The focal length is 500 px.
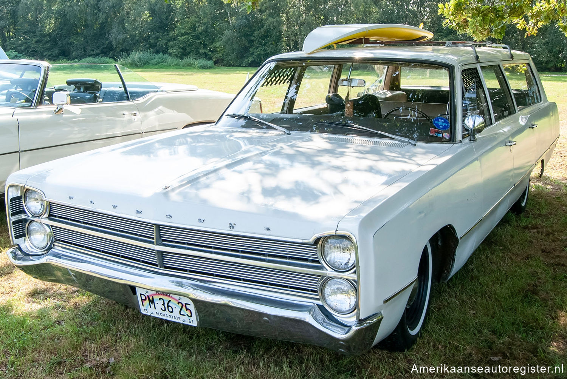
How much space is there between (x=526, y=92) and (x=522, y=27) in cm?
376

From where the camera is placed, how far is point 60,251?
2.81m

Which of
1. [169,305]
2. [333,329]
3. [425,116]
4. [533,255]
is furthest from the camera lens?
[533,255]

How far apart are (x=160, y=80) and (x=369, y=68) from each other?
2162cm

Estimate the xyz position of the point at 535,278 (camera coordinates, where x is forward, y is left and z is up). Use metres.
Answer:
(3.69, -1.86, -0.65)

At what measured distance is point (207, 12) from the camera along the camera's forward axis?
151ft

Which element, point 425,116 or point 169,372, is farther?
point 425,116

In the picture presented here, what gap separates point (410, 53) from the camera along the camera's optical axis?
3.57 m

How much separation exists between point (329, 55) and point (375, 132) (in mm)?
865

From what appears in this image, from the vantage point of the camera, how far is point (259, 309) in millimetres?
2209

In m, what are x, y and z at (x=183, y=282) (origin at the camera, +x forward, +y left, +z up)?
(2.40, 0.48, -0.45)

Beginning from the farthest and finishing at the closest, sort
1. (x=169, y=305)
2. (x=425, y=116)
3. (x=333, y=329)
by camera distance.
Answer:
1. (x=425, y=116)
2. (x=169, y=305)
3. (x=333, y=329)

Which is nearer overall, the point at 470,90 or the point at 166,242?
the point at 166,242

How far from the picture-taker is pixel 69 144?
517 cm

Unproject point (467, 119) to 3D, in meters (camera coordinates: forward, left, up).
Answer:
(3.30, -1.22, 0.46)

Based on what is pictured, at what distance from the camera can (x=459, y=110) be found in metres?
3.32

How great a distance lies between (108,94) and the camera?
5844 millimetres

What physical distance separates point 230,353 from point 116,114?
12.3 ft

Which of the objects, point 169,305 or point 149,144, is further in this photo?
point 149,144

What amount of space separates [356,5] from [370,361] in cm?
4240

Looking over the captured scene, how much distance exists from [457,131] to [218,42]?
44144 millimetres

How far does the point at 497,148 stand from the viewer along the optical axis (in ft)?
11.8

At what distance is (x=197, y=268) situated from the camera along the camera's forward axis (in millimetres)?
2398
